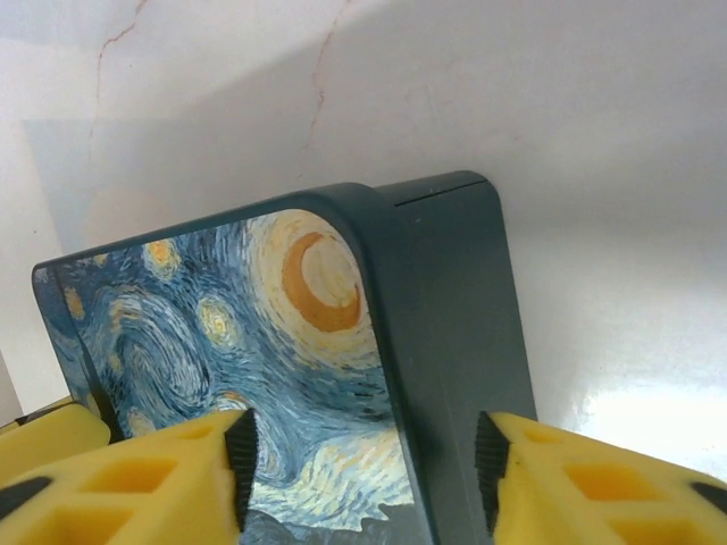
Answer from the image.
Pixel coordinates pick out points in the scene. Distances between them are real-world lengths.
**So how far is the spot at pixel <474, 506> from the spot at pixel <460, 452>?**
1.4 centimetres

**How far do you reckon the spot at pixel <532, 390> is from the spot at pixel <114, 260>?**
13.8 centimetres

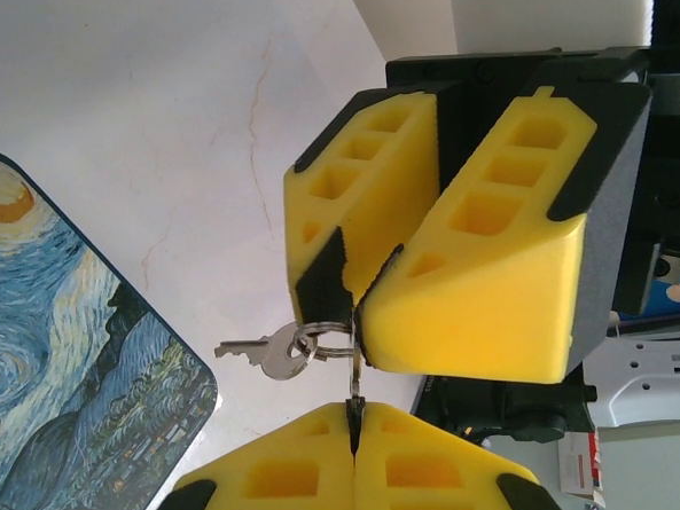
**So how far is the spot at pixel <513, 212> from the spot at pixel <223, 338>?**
24.1 centimetres

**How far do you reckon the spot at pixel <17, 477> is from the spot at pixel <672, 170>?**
20.1 centimetres

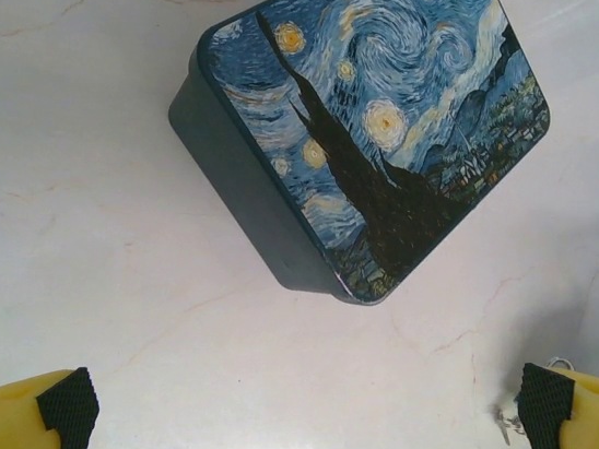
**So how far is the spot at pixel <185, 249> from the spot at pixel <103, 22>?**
12.0 centimetres

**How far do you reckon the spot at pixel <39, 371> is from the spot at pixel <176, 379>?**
6.1 centimetres

